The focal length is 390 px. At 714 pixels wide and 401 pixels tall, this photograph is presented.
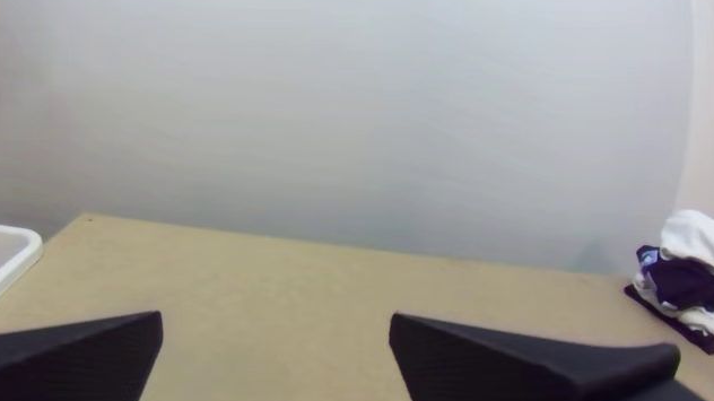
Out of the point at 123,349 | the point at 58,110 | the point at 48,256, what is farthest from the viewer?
the point at 58,110

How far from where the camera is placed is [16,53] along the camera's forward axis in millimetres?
482

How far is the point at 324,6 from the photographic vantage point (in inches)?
23.72

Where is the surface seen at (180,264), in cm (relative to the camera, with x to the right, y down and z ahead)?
(-17.9, 6.5, 36.4)

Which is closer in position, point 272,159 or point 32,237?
point 32,237

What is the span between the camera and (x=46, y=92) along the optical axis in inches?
20.50

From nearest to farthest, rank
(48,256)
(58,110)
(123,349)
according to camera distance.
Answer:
1. (123,349)
2. (48,256)
3. (58,110)

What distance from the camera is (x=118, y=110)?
567mm

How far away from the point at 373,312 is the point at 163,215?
45.3 centimetres

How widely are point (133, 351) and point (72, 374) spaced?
0.024 meters

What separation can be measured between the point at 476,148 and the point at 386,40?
265 mm

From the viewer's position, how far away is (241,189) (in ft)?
2.149

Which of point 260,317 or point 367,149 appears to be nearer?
point 260,317

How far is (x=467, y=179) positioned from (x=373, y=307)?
443mm

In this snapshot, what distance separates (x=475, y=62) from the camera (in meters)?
0.687

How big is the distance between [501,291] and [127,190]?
0.632m

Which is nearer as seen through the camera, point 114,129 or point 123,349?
point 123,349

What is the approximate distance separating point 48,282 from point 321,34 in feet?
1.791

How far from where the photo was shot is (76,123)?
1.811 ft

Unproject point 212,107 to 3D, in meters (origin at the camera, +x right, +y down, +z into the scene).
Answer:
(-0.235, -0.158, 0.607)

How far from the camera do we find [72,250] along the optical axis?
1.054ft

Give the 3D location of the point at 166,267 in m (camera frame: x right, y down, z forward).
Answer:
(-0.188, 0.066, 0.351)

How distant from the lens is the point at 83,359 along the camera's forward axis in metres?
0.055
